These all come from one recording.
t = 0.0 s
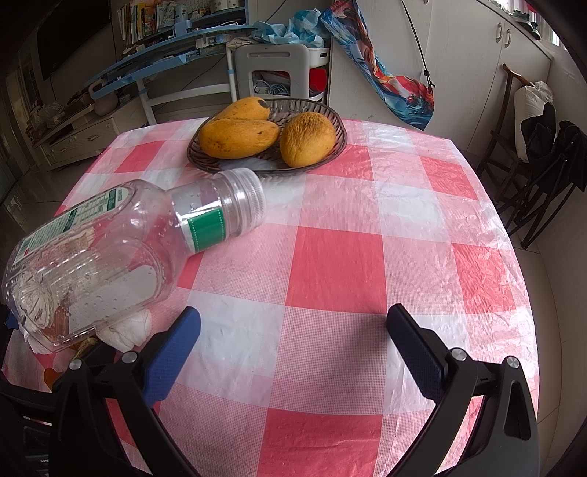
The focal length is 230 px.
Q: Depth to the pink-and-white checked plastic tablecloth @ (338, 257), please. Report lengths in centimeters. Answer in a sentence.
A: It's roughly 11.7 centimetres from the lens.
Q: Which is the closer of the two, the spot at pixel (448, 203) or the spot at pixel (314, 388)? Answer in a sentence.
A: The spot at pixel (314, 388) is the nearer one.
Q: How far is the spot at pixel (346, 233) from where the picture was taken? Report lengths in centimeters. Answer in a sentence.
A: That's 12.6 centimetres.
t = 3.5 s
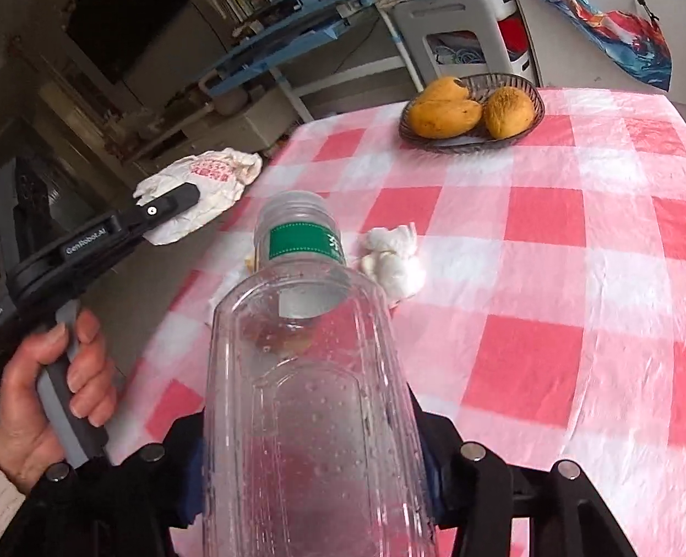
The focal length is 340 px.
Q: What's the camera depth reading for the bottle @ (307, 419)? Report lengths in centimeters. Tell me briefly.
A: 7.9 centimetres or so.
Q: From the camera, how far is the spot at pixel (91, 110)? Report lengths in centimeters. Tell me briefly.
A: Close to 209.9 centimetres.
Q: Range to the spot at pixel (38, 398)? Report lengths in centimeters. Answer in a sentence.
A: The spot at pixel (38, 398) sits about 14.7 centimetres away.
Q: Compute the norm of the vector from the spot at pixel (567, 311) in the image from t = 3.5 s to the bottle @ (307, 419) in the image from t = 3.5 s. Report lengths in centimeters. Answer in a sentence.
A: It comes to 13.5 centimetres.
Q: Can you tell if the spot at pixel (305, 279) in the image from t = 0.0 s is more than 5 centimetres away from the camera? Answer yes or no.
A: yes
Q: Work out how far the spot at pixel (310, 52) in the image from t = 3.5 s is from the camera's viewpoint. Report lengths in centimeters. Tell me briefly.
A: Estimated at 127.2 centimetres.
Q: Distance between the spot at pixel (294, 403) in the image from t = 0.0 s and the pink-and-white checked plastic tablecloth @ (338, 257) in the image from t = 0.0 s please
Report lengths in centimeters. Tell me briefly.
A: Around 7.6 centimetres.
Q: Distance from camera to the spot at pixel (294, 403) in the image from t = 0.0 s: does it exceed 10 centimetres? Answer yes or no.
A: no
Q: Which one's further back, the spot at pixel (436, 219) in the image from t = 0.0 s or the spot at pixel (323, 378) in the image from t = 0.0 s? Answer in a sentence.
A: My answer is the spot at pixel (436, 219) in the image from t = 0.0 s.
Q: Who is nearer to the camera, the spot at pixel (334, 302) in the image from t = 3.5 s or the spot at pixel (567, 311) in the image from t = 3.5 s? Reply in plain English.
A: The spot at pixel (334, 302) in the image from t = 3.5 s, it seems.
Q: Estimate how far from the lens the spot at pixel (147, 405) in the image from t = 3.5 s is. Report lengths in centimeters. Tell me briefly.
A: Maybe 23.6 centimetres.
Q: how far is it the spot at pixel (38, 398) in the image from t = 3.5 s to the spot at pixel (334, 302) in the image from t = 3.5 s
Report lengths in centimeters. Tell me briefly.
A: About 22.0 centimetres apart.
